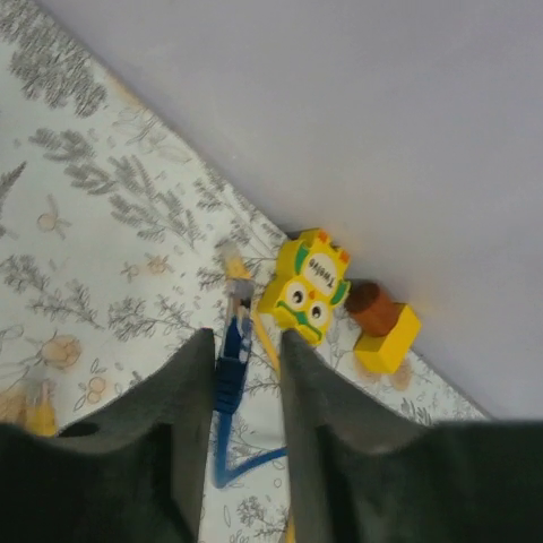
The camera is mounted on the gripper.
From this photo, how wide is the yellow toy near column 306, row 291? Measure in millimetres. 54 mm
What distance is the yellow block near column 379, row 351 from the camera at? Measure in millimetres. 355 mm
